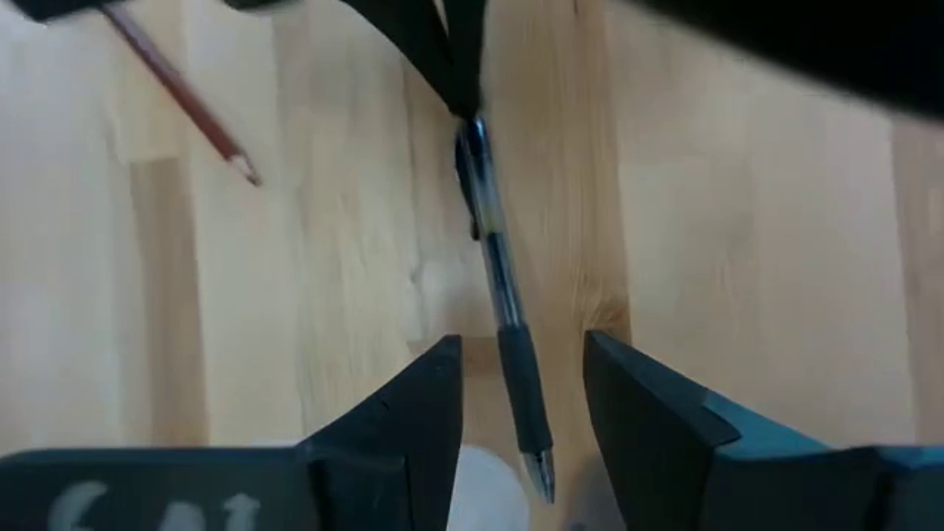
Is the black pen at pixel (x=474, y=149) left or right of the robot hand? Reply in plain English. Relative to the gripper, the black pen at pixel (x=474, y=149) is on the left.
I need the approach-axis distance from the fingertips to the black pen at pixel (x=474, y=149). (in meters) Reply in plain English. Moving straight along its axis, the tool tip reaches the level of the black pen at pixel (x=474, y=149) after 0.091 m.
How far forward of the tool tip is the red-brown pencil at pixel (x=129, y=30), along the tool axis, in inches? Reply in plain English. Moving straight along its axis, the tool tip reaches the level of the red-brown pencil at pixel (x=129, y=30) after 5.4 in.
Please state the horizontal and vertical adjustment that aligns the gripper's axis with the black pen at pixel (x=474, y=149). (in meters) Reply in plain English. The sideways and vertical offset from the gripper's axis to the black pen at pixel (x=474, y=149) is 0.011 m to the left and 0.037 m up.
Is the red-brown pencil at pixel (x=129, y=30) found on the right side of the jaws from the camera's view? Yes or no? No
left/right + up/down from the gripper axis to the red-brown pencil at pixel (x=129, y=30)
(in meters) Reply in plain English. In the end effector's frame, pointing the fingers straight at the red-brown pencil at pixel (x=129, y=30) calls for a shift of 0.165 m to the left and 0.085 m up.
